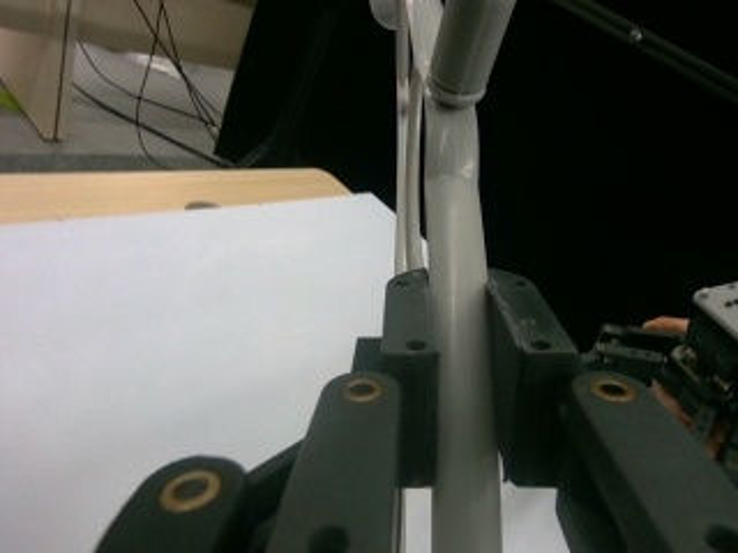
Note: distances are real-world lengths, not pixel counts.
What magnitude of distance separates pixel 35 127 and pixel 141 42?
40.0cm

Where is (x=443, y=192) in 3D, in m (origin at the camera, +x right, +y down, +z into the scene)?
(0.020, -0.022, 0.132)

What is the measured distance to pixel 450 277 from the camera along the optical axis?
0.110m

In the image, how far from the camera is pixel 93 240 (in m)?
0.418

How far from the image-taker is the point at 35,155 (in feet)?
4.679

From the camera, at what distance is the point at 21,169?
4.476ft

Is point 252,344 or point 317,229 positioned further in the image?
point 317,229

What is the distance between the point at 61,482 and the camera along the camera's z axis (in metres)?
0.275

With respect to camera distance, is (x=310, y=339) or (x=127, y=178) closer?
(x=310, y=339)

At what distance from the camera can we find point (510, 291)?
0.100 m

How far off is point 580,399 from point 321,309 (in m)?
0.410

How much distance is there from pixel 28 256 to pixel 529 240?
3.177 feet

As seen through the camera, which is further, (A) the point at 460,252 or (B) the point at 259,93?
(B) the point at 259,93

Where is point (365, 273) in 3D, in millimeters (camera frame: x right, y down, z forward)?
(-3, -4, 547)

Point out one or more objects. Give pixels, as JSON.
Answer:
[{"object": "hanger", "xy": [457, 346]}]

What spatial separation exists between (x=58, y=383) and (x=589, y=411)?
33.4cm

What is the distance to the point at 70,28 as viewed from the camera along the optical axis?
134.0 centimetres

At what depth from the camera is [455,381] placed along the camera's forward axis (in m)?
0.092
